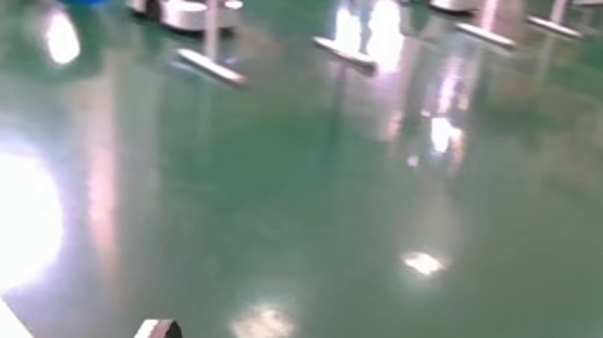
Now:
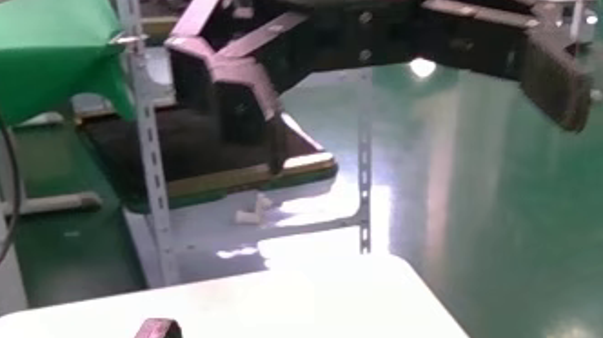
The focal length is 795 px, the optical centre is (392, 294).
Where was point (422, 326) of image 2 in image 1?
out of view
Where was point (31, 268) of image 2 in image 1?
out of view
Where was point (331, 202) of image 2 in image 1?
out of view
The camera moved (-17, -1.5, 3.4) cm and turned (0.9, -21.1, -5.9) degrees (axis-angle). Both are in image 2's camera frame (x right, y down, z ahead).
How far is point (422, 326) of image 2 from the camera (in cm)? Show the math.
Same point in image 1: out of view, so can't triangulate
Estimated depth ≈ 103.0 cm
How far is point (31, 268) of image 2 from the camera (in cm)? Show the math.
Same point in image 1: out of view, so can't triangulate
Estimated depth ≈ 232.8 cm
